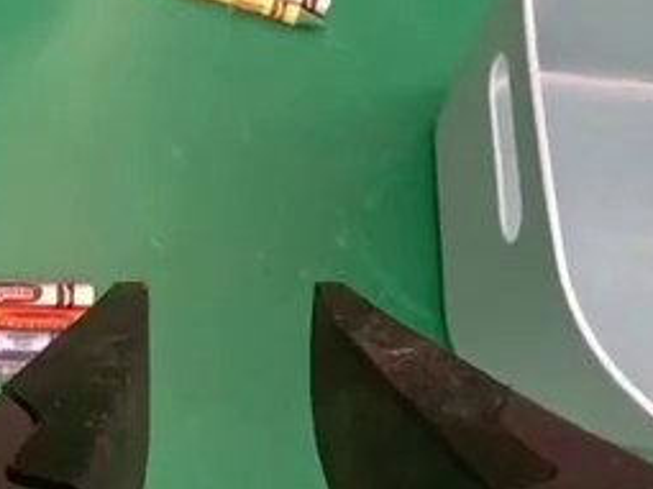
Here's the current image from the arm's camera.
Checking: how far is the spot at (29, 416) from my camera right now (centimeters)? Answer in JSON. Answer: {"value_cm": 6.8}
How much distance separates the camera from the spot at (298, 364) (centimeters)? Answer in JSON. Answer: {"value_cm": 32.5}
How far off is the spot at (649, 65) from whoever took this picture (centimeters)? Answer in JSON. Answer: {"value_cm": 38.7}
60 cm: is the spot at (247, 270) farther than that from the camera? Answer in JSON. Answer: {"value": false}
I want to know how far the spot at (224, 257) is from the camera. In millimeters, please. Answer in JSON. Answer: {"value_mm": 330}
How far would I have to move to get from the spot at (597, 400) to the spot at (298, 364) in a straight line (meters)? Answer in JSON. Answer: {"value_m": 0.121}
